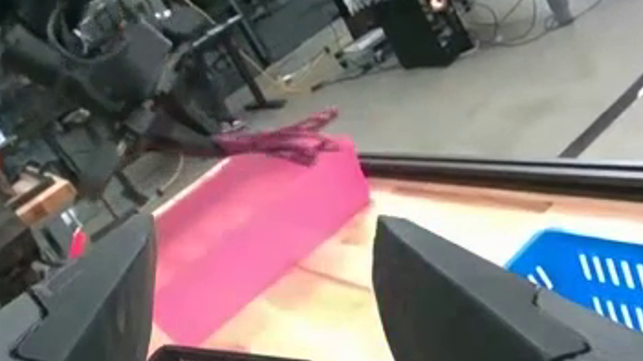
Does the gap between the lens and point (79, 26) exceed 40 inches?

no

Find how much deeper point (248, 213) is than point (469, 308) in this image. In inches, please.

Close to 24.9 inches.

What's the as-the-crow-flies distance from point (594, 32) to point (255, 96), in inches?

Best guess: 108.2 inches.

